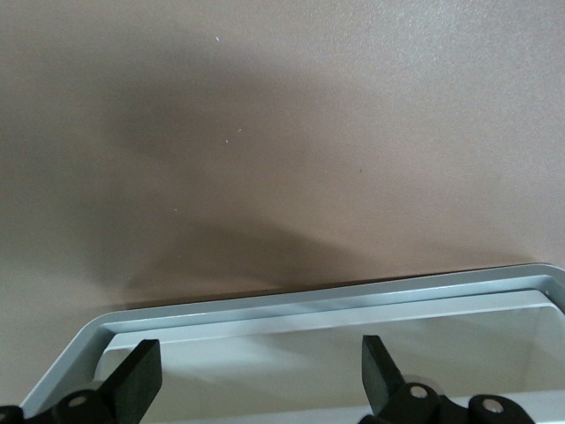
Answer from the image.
The drawer @ (309, 309) lies to the gripper's right.
Looking through the camera, the drawer @ (309, 309) is about 19.4 cm away.
The TCP, moving up or down in the tool frame to center on the drawer @ (309, 309), needs to go 0.6 cm up.
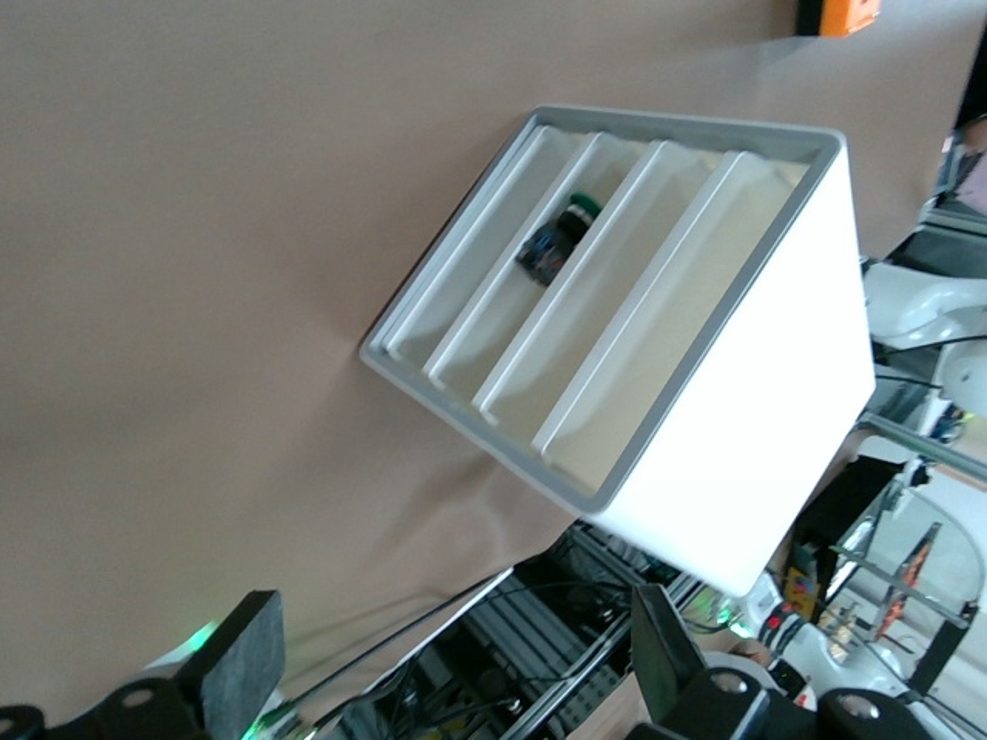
The green-capped button lies to the gripper's right.
Looking through the camera, the green-capped button is about 48.6 cm away.
The TCP, moving up or down in the tool frame to center on the green-capped button, needs to go 14.6 cm up.
